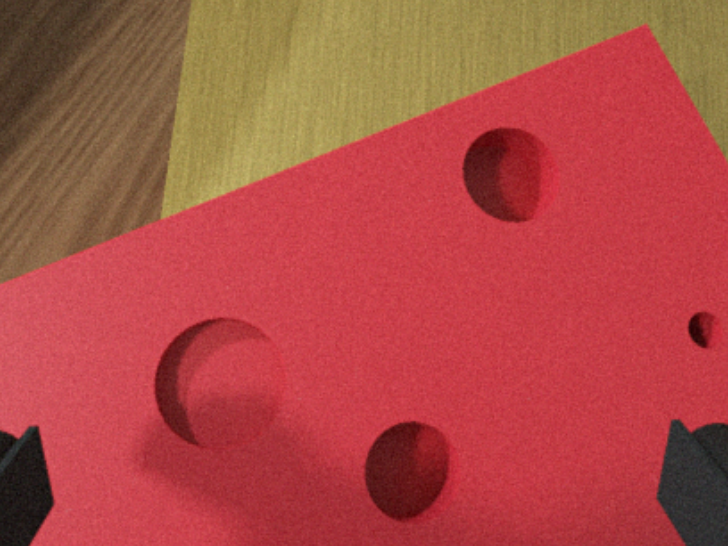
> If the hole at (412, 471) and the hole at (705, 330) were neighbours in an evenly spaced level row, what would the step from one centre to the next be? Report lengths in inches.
around 3.1 in
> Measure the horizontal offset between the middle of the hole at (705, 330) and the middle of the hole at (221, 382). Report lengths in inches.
around 4.4 in
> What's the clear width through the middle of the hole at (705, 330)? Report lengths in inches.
around 0.3 in
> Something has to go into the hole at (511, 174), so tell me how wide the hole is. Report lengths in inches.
around 1.0 in
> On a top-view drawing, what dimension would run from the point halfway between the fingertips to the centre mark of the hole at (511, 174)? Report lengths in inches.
around 3.0 in
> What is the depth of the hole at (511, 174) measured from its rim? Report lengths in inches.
around 0.5 in
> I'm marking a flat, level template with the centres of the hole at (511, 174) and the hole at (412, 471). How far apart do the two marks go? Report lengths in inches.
around 2.9 in
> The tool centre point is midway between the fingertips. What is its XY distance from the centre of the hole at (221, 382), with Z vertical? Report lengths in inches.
around 1.1 in
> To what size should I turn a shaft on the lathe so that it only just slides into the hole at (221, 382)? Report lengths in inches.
around 1.1 in
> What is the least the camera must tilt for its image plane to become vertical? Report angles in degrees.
around 76°
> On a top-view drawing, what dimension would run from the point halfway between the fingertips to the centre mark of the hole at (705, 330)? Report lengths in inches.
around 3.6 in
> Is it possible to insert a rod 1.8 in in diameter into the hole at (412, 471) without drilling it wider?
no
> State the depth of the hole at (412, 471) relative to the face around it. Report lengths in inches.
around 0.5 in
